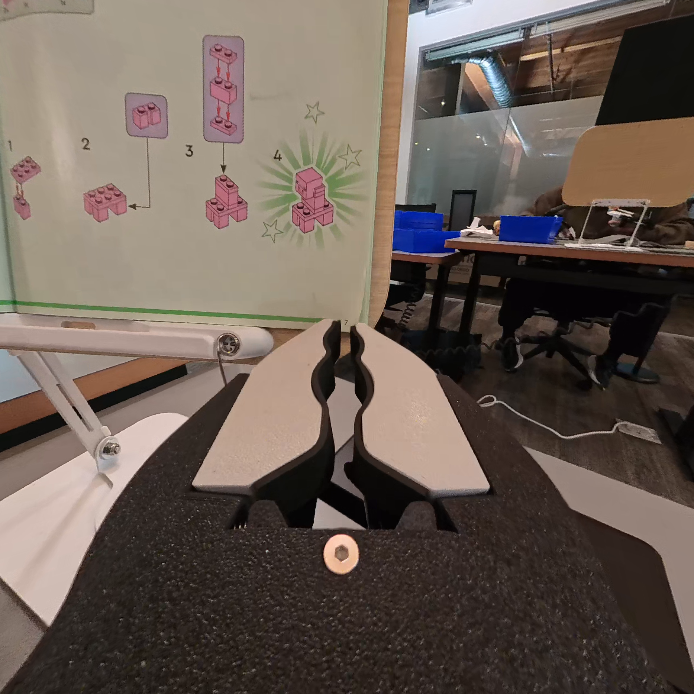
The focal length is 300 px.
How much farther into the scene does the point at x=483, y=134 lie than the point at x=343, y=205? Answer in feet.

About 9.1 feet.

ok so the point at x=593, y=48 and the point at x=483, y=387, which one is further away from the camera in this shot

The point at x=593, y=48.

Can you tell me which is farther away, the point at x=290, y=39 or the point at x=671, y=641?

The point at x=671, y=641.

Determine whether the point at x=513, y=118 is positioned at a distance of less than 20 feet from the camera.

Yep.

